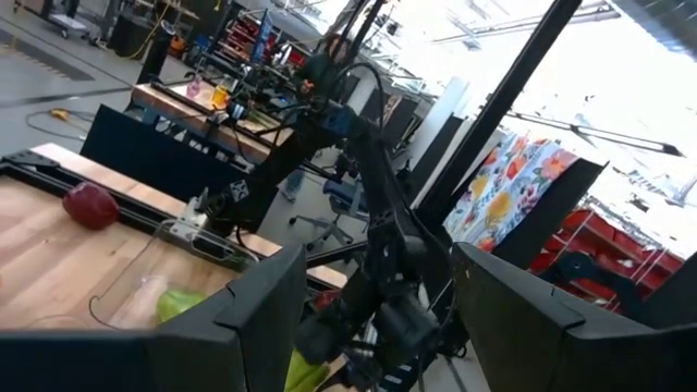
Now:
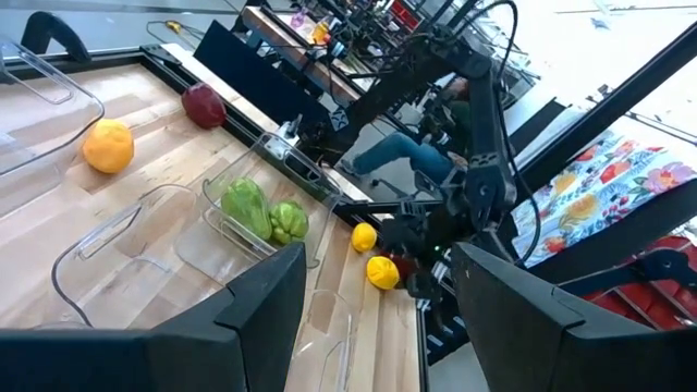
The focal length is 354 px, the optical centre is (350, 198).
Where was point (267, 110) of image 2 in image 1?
[174, 187]
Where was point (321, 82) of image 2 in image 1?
[229, 145]
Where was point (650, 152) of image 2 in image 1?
[538, 146]
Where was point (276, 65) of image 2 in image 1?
[179, 137]
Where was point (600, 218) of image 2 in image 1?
[516, 211]
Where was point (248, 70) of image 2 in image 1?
[148, 148]
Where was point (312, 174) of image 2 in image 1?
[225, 251]
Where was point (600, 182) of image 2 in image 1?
[508, 179]
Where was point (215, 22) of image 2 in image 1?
[102, 106]
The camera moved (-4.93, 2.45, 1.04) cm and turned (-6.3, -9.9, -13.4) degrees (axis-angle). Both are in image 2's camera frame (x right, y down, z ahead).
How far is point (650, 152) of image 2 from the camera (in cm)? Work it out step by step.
In image 1: (538, 146)
Lens distortion: small
Without the rotation = (538, 146) rotated by (6.3, 9.9, 13.4) degrees = (642, 156)
Parallax in x = 642 - 650 = -8 px, too small to triangulate
Estimated depth ≈ 251.0 cm
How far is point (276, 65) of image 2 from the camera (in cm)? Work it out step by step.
In image 1: (179, 137)
Lens distortion: small
Without the rotation = (179, 137) rotated by (6.3, 9.9, 13.4) degrees = (267, 71)
Parallax in x = 267 - 276 = -9 px, too small to triangulate
Estimated depth ≈ 162.8 cm
